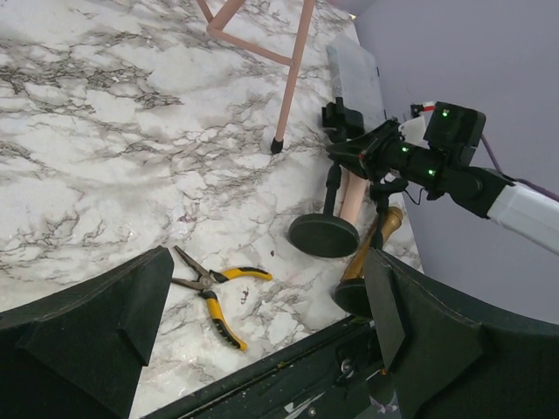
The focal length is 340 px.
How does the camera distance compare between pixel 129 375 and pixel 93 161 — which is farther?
pixel 93 161

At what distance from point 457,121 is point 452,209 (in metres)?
0.385

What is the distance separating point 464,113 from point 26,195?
20.92 inches

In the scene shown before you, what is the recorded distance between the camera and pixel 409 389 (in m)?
0.102

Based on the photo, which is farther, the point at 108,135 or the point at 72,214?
the point at 108,135

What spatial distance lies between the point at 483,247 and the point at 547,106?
1.010ft

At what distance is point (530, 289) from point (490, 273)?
7.8 centimetres

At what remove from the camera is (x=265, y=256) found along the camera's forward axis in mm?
522

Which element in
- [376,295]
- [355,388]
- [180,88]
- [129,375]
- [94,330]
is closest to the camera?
[94,330]

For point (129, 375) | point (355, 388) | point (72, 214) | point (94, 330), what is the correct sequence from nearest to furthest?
point (94, 330), point (129, 375), point (72, 214), point (355, 388)

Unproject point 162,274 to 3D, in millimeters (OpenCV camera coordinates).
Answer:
(-49, 25, 139)

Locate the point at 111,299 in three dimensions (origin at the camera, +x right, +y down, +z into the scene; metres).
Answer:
(-0.049, 0.025, 0.098)

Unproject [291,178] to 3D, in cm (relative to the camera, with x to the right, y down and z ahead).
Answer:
(1.6, -6.2, 60.0)

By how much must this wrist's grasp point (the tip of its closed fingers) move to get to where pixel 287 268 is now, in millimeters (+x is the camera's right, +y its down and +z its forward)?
(15, 68, 397)

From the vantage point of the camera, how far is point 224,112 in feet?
1.756

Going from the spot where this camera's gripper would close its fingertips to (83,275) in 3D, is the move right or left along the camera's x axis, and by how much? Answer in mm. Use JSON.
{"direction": "left", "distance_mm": 203}

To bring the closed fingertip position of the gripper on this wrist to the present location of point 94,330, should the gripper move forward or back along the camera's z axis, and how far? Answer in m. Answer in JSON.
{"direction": "back", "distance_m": 0.059}

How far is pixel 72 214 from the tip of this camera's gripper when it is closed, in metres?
0.307

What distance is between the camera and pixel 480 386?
0.066 m

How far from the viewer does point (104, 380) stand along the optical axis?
9.5 centimetres

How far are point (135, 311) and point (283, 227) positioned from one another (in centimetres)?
45.0

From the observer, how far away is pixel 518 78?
0.682m

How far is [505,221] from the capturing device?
0.438 metres

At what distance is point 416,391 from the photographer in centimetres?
9.7

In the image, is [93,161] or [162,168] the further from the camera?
[162,168]

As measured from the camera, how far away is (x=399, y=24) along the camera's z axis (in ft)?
2.797

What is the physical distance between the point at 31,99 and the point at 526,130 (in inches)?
32.50
